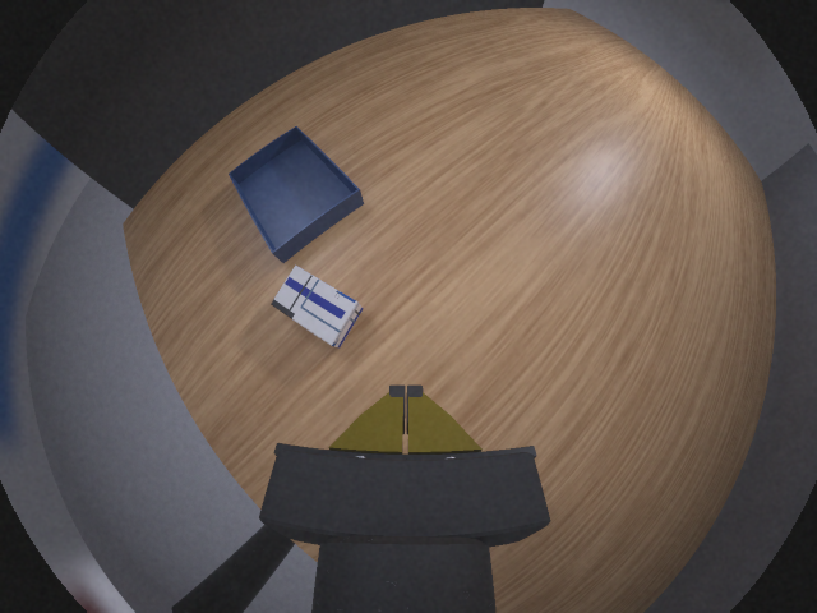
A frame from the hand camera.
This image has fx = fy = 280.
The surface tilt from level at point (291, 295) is 0°.
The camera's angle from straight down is 13°.
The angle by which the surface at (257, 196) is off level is 0°.
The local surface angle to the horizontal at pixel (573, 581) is 0°.
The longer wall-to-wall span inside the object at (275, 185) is 0.14 m.
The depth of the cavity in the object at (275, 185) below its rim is 0.02 m.
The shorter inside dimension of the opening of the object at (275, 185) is 0.09 m.
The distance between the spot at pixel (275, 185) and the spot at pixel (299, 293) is 0.15 m.
